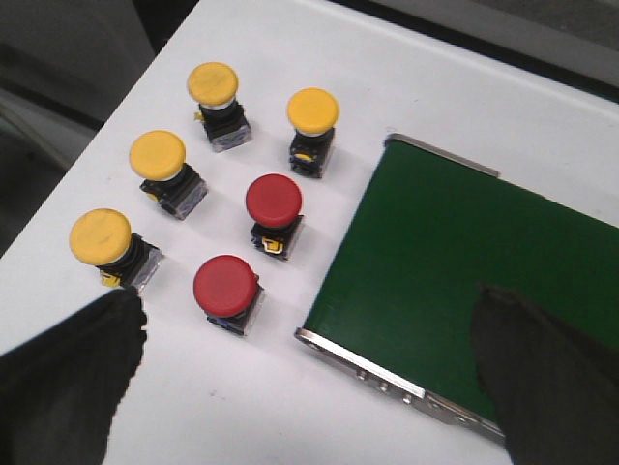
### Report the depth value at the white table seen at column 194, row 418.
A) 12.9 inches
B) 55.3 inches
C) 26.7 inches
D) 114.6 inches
A

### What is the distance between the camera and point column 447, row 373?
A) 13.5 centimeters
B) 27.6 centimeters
B

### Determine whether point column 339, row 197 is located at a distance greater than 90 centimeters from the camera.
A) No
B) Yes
A

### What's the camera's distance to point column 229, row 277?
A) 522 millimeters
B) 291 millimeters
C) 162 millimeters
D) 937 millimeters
B

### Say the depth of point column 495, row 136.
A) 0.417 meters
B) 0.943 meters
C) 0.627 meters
A

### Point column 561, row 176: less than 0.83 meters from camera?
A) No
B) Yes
B

